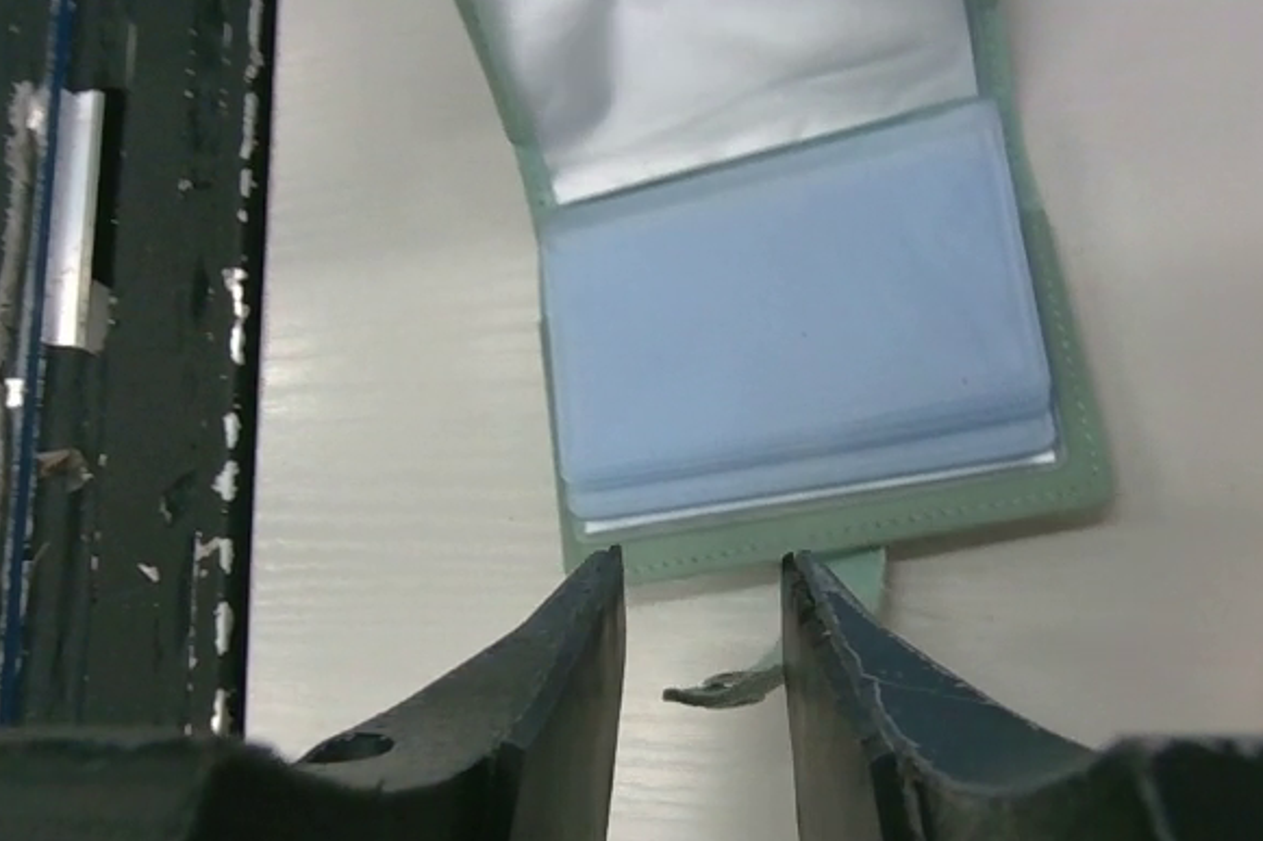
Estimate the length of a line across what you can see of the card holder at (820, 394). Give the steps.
Physical size ≈ 9.8 cm
Edge pixels: (542, 270), (1025, 167)
Apparent size = √((1025 - 542)² + (270 - 167)²) = 494 px
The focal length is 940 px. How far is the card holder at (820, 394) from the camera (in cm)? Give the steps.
Distance from the camera = focal length · physical size / apparent size = 940 · 9.8 / 494 = 18.6 cm
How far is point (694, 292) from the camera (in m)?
0.18
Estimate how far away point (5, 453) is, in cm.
23.3
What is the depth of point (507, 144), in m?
0.21
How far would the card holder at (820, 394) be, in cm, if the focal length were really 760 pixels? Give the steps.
Distance from the camera = focal length · physical size / apparent size = 760 · 9.8 / 494 = 15.1 cm
